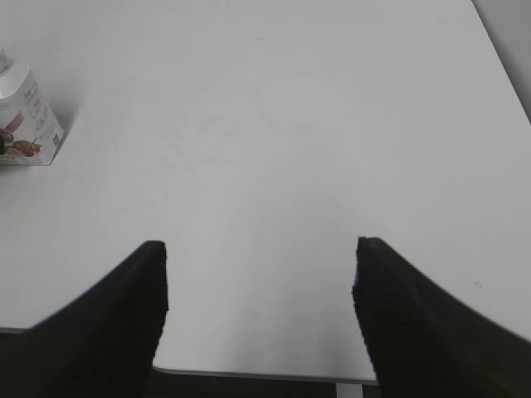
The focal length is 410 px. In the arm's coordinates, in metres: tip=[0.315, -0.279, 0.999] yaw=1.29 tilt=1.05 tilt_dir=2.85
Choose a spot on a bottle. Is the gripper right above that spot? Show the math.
Bottle: at (25, 124)
Going straight down, the gripper lands at: (255, 397)
Gap right in the picture ≈ -0.213 m
Gap up in the picture ≈ 0.224 m
Picture right, in the arm's axes = (cos(yaw), sin(yaw)) = (cos(1.29), sin(1.29)) = (0.277, 0.961)
Picture up, in the arm's axes = (-sin(yaw), cos(yaw)) = (-0.961, 0.277)
Move = gap right × picture right + gap up × picture up = -0.213 × (0.277, 0.961) + 0.224 × (-0.961, 0.277) = (-0.274, -0.143) m
Target = tip + move = (0.315, -0.279) + (-0.274, -0.143) = (0.041, -0.422) m
Length of the move = √((-0.274)² + (-0.143)²) = 0.309 m
Lined up (within 0.02 m)? 0.309 ≥ 0.02, so no
